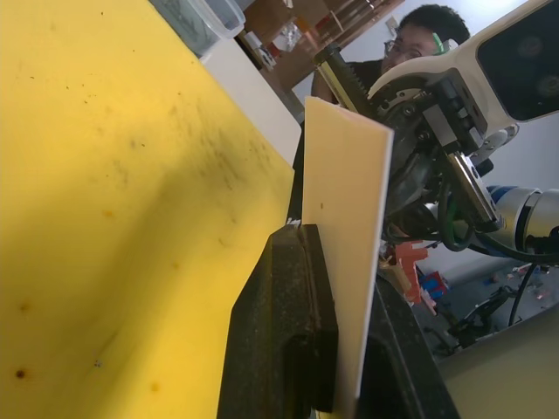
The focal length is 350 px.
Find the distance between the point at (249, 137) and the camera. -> about 38.9 centimetres
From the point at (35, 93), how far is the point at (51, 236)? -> about 8.5 centimetres
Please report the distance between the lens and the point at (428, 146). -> about 15.9 centimetres
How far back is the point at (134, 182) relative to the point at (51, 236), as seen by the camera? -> about 5.8 centimetres
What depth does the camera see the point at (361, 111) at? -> about 17.6 centimetres
